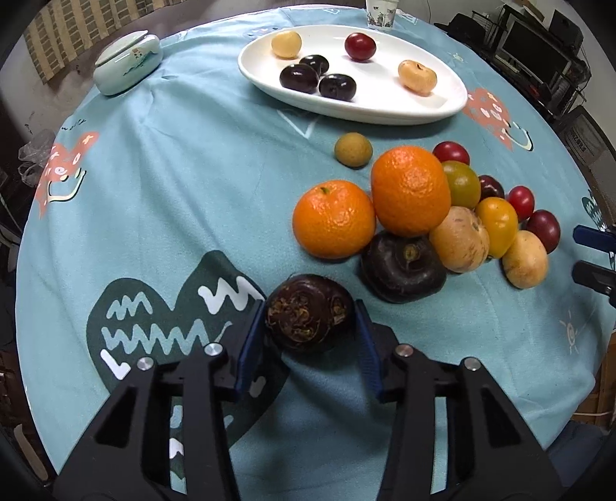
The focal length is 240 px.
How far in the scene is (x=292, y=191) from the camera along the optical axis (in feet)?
0.51

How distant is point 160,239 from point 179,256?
22mm

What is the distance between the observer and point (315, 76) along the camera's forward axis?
17.5 cm

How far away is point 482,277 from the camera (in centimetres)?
13.1

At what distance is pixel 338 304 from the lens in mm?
108

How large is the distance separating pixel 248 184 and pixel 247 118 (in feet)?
0.24

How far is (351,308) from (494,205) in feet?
0.39

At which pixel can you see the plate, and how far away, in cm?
[442, 110], 14.7 cm

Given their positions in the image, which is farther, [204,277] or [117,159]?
[117,159]

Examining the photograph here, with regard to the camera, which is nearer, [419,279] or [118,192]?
[419,279]

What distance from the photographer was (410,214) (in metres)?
0.10

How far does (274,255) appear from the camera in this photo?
0.446 ft

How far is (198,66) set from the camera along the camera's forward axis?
23.9 cm

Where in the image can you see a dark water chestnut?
[310,317]

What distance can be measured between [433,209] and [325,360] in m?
0.09

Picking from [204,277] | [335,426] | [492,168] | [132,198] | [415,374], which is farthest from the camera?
[492,168]

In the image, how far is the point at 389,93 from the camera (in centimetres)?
19.9

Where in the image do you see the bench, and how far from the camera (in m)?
(173, 185), 0.154 m

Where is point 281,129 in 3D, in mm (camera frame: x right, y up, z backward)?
(-21, 93, -174)

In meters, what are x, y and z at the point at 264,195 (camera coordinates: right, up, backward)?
(-0.029, 0.032, -0.153)
